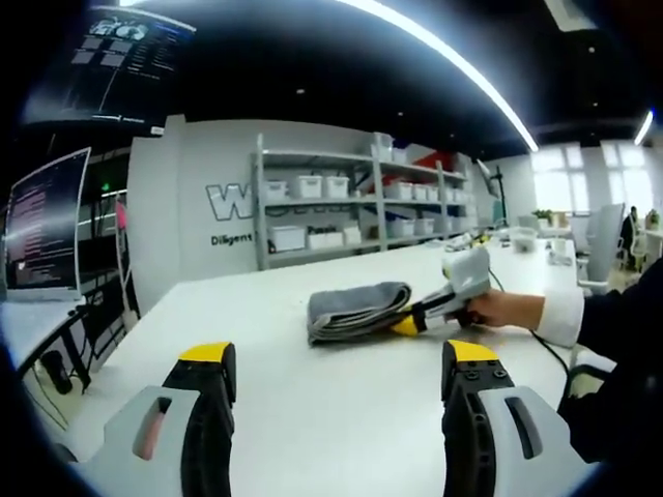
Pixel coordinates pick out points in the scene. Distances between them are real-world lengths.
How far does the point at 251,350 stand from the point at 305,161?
8.604ft

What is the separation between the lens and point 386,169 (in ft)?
10.640

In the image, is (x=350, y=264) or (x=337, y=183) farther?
(x=337, y=183)

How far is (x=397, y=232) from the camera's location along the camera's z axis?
3.322m

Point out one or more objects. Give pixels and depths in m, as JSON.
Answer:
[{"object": "white table", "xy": [312, 413], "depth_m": 0.199}, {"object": "folded grey towel", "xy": [356, 311], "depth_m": 0.354}]

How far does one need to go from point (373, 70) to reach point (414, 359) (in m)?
3.270

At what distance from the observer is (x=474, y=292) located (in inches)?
11.45

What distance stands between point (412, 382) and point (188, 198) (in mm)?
2884

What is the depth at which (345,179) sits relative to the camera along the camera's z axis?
99.66 inches

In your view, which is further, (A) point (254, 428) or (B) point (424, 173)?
(B) point (424, 173)

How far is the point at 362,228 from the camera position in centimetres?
333.3

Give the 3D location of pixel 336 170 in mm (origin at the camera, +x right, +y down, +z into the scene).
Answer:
(3, -1173, 3198)

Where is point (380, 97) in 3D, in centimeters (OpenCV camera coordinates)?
(72.3, -242.4, 291.3)

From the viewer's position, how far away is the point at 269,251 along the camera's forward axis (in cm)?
240.5

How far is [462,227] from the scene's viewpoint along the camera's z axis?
4216 mm

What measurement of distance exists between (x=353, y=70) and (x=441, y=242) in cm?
249.6

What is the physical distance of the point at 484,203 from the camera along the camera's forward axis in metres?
4.680

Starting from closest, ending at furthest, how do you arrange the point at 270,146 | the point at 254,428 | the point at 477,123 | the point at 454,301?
1. the point at 254,428
2. the point at 454,301
3. the point at 270,146
4. the point at 477,123
